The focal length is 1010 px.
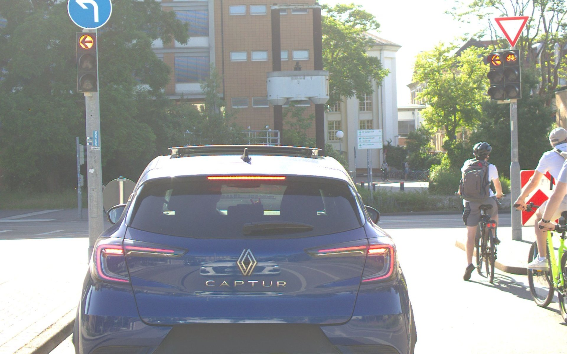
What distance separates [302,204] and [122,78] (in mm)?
49625

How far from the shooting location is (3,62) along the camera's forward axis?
5151 centimetres

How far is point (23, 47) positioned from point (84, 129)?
5140mm

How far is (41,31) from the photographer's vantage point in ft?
164

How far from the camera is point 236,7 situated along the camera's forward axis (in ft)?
260

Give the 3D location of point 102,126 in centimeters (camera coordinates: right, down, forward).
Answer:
(-945, -246, 5325)

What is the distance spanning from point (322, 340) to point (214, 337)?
20.7 inches

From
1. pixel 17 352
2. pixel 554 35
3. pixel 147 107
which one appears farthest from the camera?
pixel 554 35

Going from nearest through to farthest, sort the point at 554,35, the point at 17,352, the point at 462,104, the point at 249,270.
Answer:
the point at 249,270 < the point at 17,352 < the point at 554,35 < the point at 462,104

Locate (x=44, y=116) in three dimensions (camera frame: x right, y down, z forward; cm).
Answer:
(-1193, -286, 5080)

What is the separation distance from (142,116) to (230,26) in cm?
2659

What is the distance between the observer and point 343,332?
4871 mm

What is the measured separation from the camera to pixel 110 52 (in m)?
54.2

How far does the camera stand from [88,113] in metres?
51.6

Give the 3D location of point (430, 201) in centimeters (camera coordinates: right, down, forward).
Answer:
(583, 111, 3960)

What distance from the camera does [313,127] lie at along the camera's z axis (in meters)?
66.5

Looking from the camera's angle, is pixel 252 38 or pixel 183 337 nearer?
pixel 183 337

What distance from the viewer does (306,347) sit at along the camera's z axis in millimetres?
4764

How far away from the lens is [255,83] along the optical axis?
79.5m

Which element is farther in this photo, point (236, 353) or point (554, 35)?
point (554, 35)

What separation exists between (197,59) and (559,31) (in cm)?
2818

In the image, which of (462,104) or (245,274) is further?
(462,104)

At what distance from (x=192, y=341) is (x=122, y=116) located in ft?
158
